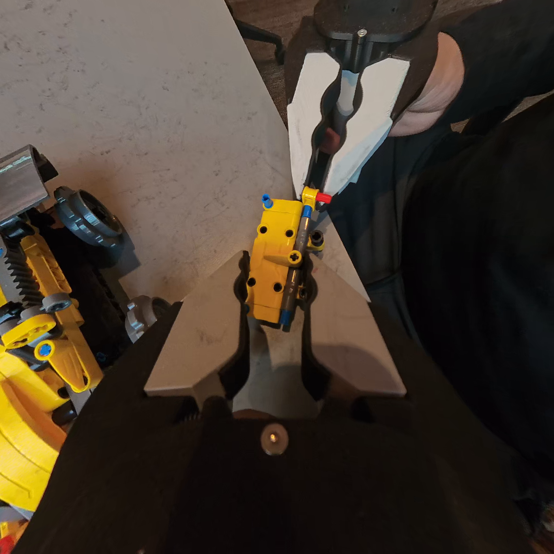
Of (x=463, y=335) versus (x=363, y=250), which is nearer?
(x=463, y=335)

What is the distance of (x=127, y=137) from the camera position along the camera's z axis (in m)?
0.178

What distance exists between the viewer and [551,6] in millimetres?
180

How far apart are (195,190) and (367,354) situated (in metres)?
0.156

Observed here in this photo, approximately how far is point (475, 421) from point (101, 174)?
1.218ft

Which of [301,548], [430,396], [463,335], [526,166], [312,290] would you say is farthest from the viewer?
[463,335]

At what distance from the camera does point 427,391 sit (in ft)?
0.206

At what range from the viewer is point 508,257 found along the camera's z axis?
15.4cm

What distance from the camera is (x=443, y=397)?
6.1 cm

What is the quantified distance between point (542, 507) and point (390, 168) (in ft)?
1.197

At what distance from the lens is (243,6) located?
1171 millimetres

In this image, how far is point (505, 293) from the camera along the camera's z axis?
156 millimetres

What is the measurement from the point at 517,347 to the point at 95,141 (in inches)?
13.23

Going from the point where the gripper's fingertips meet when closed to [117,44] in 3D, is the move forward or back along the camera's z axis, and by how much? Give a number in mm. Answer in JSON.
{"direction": "forward", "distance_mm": 49}

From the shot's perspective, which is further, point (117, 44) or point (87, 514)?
point (117, 44)

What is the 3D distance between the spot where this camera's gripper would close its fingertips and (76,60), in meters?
0.241

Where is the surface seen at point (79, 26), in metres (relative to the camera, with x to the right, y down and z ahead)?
(-0.174, -0.221, 0.205)

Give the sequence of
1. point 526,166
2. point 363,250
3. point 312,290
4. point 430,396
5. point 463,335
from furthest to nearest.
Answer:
point 363,250
point 463,335
point 526,166
point 312,290
point 430,396

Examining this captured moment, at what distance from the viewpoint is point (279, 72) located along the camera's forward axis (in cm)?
107.6

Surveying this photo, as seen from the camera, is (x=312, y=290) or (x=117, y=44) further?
(x=117, y=44)

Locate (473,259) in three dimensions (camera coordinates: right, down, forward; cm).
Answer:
(14.9, -1.3, 17.6)

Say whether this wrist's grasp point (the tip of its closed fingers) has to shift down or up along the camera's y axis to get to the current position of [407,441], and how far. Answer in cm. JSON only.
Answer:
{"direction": "down", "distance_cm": 5.1}

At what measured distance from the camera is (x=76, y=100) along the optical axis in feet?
0.610

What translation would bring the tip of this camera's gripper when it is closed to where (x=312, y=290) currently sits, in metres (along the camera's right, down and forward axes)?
(0.016, 0.021, -0.049)

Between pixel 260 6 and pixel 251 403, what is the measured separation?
70.03 inches

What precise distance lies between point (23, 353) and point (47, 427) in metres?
0.032

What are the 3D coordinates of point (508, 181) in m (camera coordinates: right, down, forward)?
(0.163, -0.068, 0.164)
